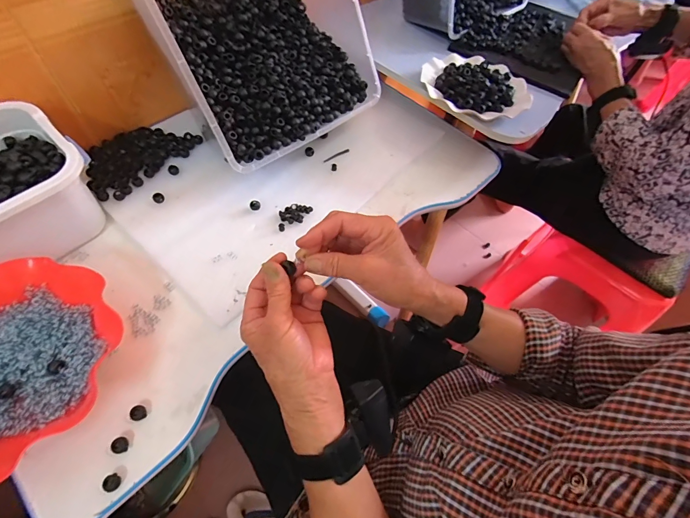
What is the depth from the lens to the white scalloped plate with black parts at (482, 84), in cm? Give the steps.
Opposite edges: (421, 71), (532, 102)
Physical size across the view ~ 19.8 cm
Size in pixels = sqrt((532 - 421)**2 + (102 - 71)**2) = 115 px
Focal length ~ 350 px
Distance = focal length * physical size / size in pixels = 350 * 19.8 / 115 = 60.3 cm
